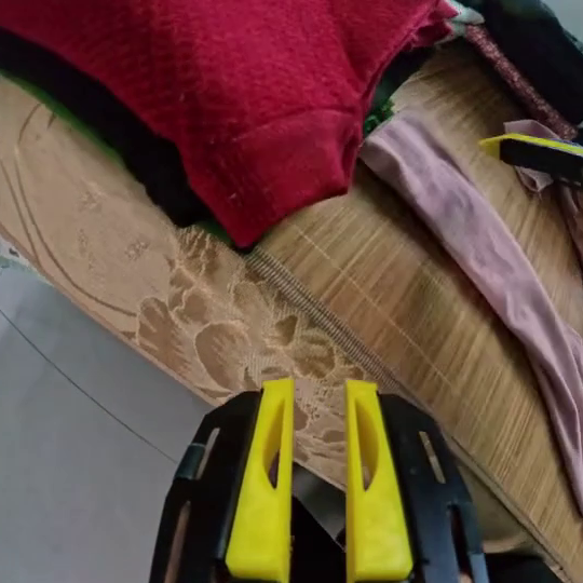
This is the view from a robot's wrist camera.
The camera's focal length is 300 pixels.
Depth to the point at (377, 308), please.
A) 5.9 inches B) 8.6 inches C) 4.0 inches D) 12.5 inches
D) 12.5 inches
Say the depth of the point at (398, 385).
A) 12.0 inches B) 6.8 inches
A) 12.0 inches
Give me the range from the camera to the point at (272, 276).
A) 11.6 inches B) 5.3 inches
A) 11.6 inches
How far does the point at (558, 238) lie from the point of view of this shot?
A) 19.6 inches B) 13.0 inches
A) 19.6 inches
